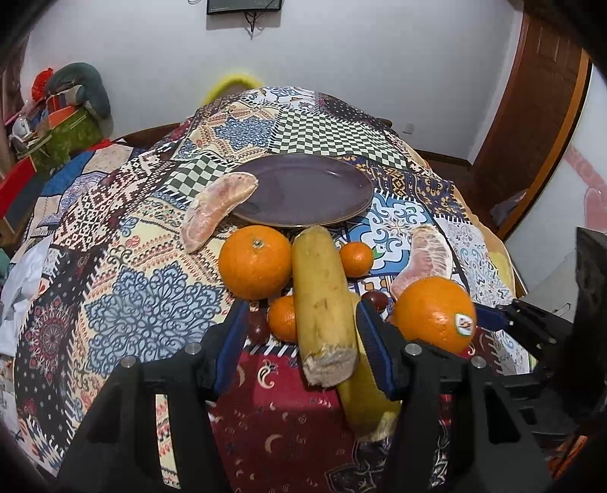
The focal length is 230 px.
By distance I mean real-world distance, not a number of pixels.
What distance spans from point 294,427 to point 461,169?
7.951 feet

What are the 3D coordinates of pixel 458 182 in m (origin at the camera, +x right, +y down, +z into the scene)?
(1.316, -0.533, 1.626)

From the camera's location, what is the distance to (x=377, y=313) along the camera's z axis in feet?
0.329

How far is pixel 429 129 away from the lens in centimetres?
153.7

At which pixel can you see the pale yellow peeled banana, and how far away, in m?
[322,303], 0.129 m

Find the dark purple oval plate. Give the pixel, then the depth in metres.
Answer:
(341, 212), 0.251 metres

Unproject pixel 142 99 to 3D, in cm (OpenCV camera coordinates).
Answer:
(-100.7, -90.0, 97.4)

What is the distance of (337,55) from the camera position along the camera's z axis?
41.03 inches

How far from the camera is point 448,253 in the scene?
215 millimetres

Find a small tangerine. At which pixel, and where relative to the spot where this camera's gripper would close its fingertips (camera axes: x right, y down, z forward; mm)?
[356,259], offset (46, -22, 69)

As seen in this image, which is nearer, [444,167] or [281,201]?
[281,201]

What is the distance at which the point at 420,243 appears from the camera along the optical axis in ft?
0.764

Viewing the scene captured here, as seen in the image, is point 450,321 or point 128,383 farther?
point 450,321

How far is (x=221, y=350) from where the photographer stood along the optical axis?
0.075 m

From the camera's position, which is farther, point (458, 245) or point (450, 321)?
point (458, 245)

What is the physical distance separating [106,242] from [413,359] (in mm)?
276

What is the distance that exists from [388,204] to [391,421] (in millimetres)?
257

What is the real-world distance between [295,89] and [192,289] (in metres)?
0.614

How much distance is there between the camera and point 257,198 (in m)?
0.277

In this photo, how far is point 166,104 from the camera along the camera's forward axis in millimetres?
1061
